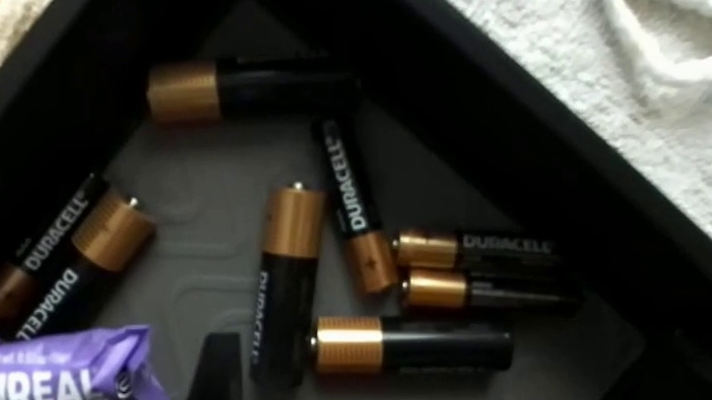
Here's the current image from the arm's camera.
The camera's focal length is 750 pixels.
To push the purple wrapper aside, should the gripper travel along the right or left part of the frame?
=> left
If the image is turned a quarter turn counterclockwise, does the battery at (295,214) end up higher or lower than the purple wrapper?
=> higher
